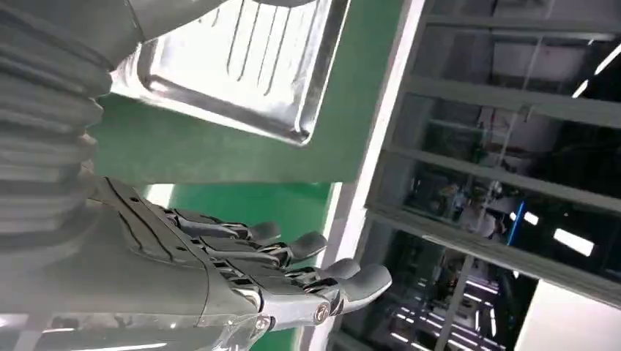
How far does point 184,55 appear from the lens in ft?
0.814

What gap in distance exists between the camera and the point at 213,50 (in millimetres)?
268

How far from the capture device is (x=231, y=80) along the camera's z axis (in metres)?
0.292

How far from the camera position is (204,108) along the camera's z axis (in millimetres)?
254

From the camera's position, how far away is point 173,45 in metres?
0.238

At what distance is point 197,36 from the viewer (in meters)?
0.253
